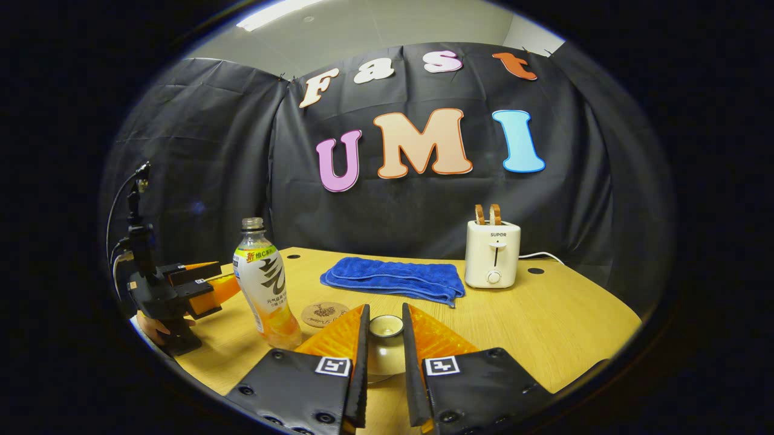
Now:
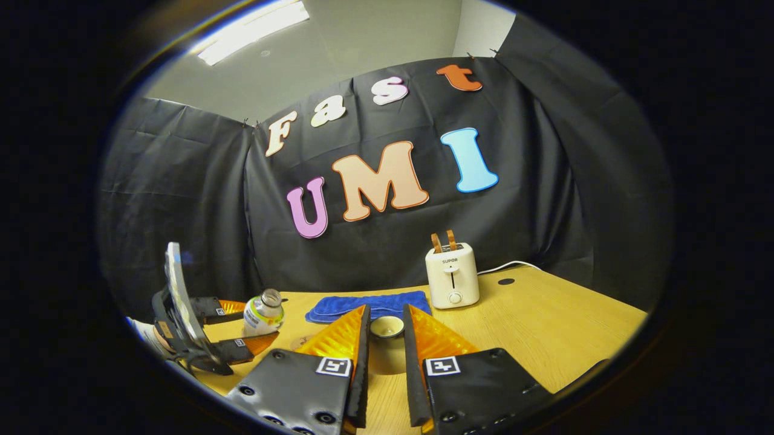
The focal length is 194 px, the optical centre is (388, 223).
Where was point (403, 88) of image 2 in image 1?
[457, 62]
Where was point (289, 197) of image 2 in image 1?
[319, 148]
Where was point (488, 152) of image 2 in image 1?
[538, 138]
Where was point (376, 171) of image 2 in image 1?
[421, 132]
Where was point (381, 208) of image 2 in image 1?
[420, 169]
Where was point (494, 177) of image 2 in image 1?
[541, 164]
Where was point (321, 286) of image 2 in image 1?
[339, 244]
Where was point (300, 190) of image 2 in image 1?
[332, 141]
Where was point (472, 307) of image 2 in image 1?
[507, 290]
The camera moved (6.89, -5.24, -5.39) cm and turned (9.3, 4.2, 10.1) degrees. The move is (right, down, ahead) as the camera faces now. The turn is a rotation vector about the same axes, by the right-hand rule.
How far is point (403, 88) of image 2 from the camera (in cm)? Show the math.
In image 1: (457, 62)
Lens distortion: too large to triangulate
Estimated depth ≈ 89.6 cm
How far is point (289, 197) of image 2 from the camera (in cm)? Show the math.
In image 1: (319, 148)
Lens distortion: too large to triangulate
Estimated depth ≈ 97.9 cm
